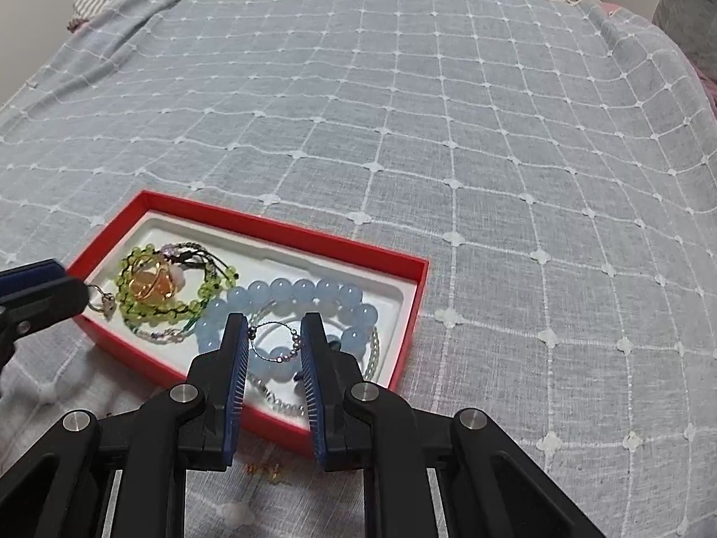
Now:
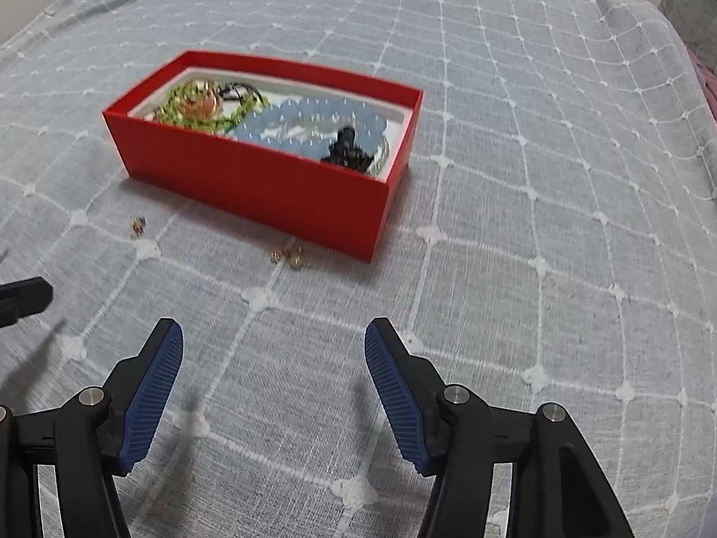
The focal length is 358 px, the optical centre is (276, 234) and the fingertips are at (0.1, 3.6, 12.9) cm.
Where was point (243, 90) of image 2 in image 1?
[207, 259]
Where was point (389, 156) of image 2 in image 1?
[380, 356]
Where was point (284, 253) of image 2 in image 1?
[260, 466]
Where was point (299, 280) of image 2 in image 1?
[277, 495]
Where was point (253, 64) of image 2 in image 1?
[220, 217]
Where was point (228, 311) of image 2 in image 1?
[203, 526]
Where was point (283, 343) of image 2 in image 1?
out of view
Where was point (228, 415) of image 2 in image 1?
out of view
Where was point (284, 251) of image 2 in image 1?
[260, 465]
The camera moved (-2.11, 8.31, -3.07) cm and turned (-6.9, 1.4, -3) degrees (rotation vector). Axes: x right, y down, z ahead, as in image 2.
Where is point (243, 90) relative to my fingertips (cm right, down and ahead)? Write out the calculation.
In image 1: (207, 259)
Lens distortion: small
Without the rotation = (207, 259) rotated by (6.9, -1.4, 3) degrees = (198, 212)
Shift in y = 212 − 90 = 122 px
Pixels from centre = 212 − 234 = -22 px
Depth = (focal length × move down − pixels from centre × move ahead) / shift = (358 × 8.31 − (-22) × (-3.07)) / 122 = (2974.98 − 67.54) / 122 = 2907.44 / 122 = 23.8 cm
Right of the camera ≈ -2.4 cm
Down from the camera ≈ -10.2 cm
From the fingertips = (right, down, depth) − fingertips = (-2.4, -10.2, 23.8) − (0.1, 3.6, 12.9) = (-2.5, -13.8, 10.9) cm
Between the fingers? no
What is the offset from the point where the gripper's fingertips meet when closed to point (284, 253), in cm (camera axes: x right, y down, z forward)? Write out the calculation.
In image 1: (260, 466)
Lens distortion: too large to triangulate
Estimated depth ≈ 18.9 cm
Right of the camera = (x − centre x) × depth / focal length = (284 − 276) × 18.9 / 358 = 0.4 cm
Down from the camera = (y − centre y) × depth / focal length = (253 − 234) × 18.9 / 358 = 1.0 cm
From the fingertips = (right, down, depth) − fingertips = (0.4, 1.0, 18.9) − (0.1, 3.6, 12.9) = (0.3, -2.6, 6.0) cm
Between the fingers? no
